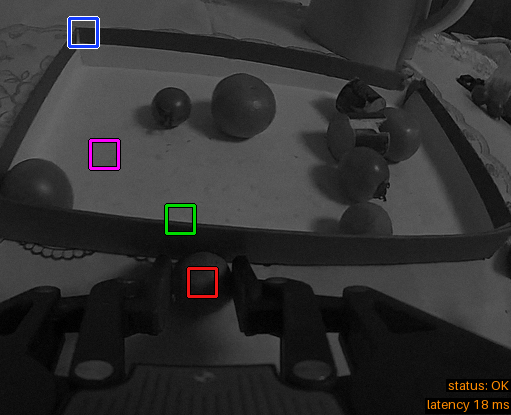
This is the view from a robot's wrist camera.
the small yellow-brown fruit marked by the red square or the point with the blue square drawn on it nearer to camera the small yellow-brown fruit marked by the red square
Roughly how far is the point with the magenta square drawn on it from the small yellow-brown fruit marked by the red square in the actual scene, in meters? 0.117 m
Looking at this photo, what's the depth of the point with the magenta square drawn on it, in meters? 0.209 m
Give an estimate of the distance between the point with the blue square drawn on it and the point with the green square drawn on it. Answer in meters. 0.182 m
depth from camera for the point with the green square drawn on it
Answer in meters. 0.193 m
